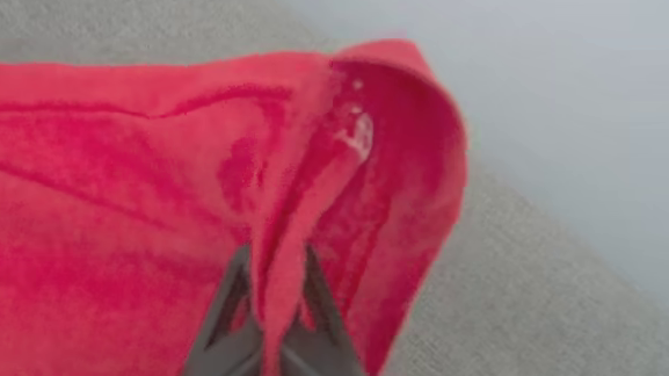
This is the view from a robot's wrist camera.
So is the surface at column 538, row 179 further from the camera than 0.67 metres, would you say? no
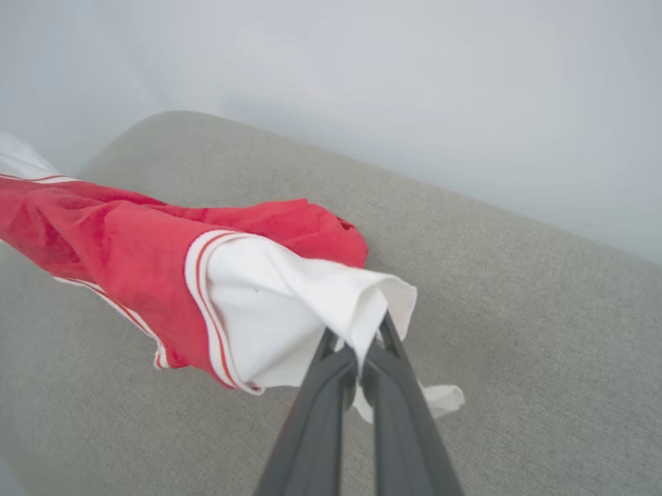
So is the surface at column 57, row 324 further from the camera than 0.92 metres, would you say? no
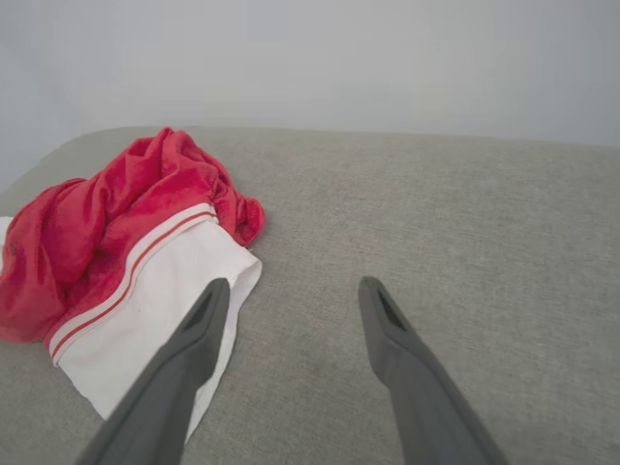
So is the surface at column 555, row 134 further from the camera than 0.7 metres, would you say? no
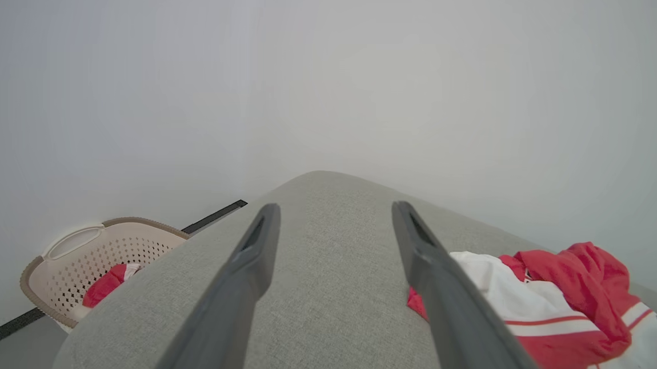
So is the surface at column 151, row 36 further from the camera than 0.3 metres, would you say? yes
